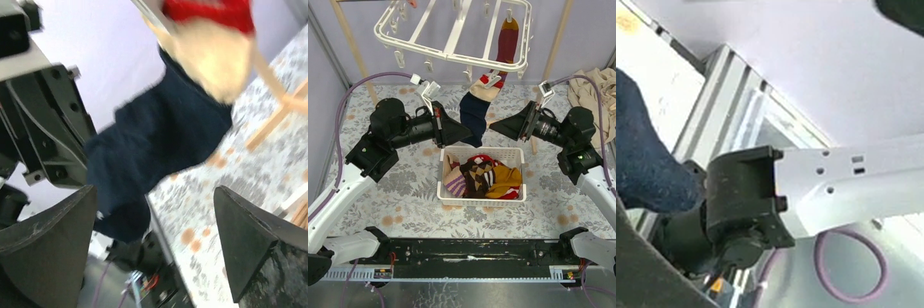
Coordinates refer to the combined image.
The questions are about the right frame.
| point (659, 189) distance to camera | 14.7 cm |
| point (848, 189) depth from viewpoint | 55.3 cm |
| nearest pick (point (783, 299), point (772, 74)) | Point (783, 299) |
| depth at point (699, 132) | 77.0 cm |
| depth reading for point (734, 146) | 80.5 cm |
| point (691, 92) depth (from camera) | 79.4 cm |
